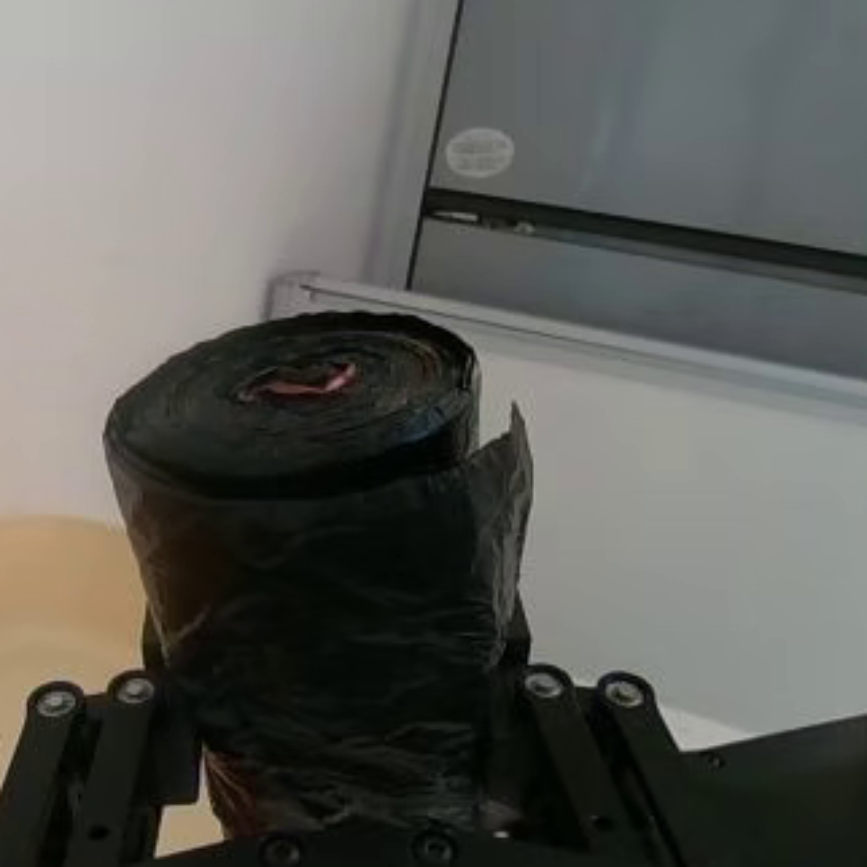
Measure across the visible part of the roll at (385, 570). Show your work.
Physical size: about 5.5 cm
Endpoints: (141, 577), (518, 567)
Apparent size = sqrt((518 - 141)^2 + (577 - 567)^2) = 377 px
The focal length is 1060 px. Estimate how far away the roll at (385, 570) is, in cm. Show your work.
Distance = focal length * physical size / apparent size = 1060 * 5.5 / 377 = 15.5 cm
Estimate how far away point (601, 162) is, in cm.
100.2
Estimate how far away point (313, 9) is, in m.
0.79
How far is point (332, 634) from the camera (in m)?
0.15
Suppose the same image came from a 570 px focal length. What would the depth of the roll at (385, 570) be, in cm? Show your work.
Distance = focal length * physical size / apparent size = 570 * 5.5 / 377 = 8.3 cm
